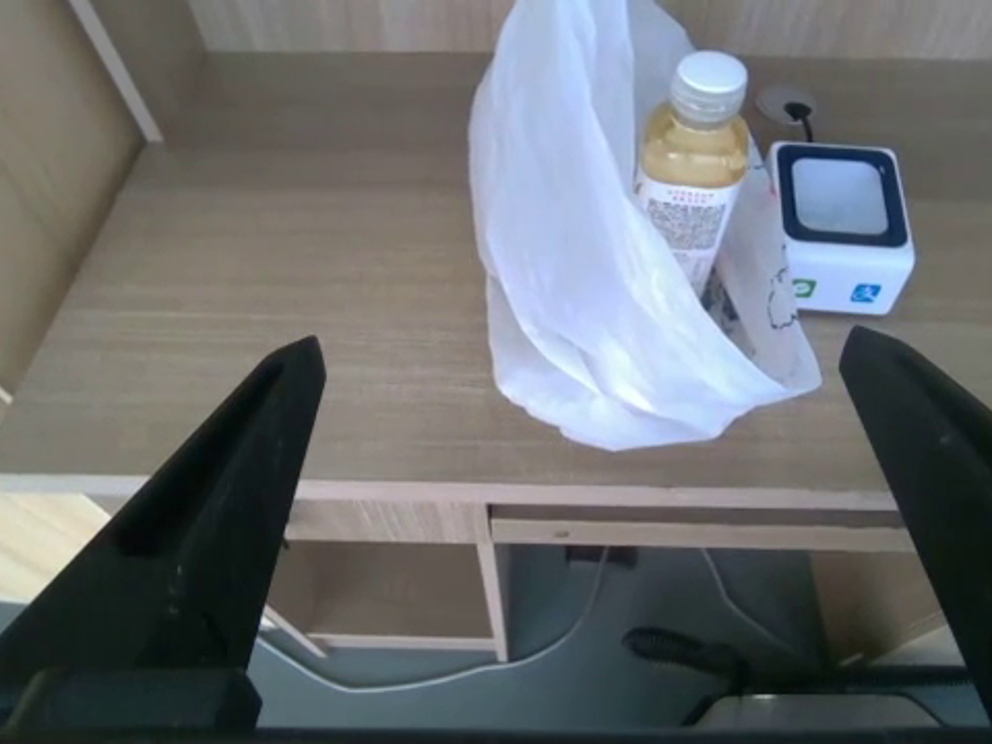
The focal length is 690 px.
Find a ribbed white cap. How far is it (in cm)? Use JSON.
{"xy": [707, 81], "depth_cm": 36.0}
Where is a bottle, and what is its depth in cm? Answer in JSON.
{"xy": [697, 135], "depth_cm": 37.7}
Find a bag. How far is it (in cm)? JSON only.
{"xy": [625, 364], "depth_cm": 37.0}
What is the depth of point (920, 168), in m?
0.596
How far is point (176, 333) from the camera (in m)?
0.486
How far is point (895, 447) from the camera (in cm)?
11.2
